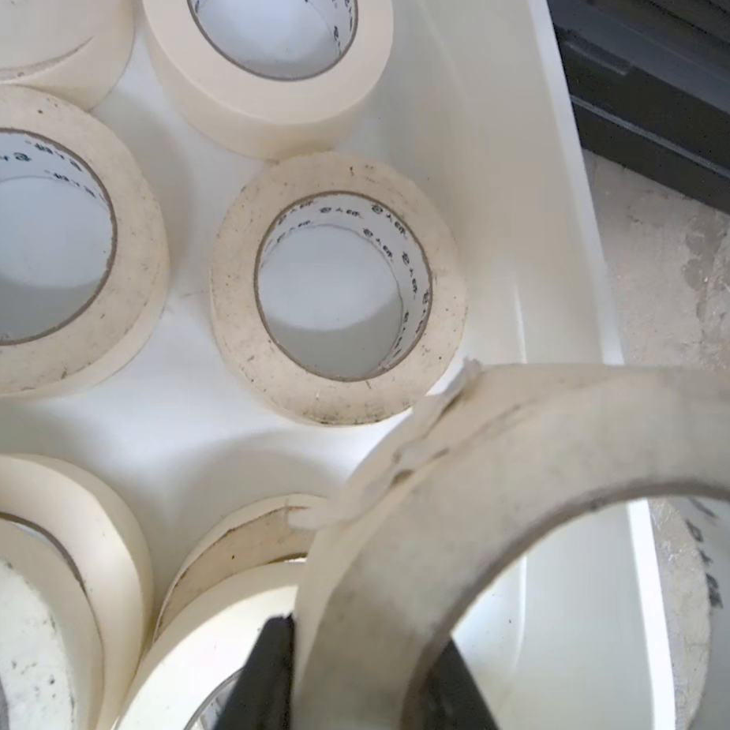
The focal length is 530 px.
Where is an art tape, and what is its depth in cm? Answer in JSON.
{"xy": [320, 191], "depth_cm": 23.6}
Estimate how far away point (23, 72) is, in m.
0.21
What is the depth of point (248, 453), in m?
0.25
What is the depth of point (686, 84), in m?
0.26
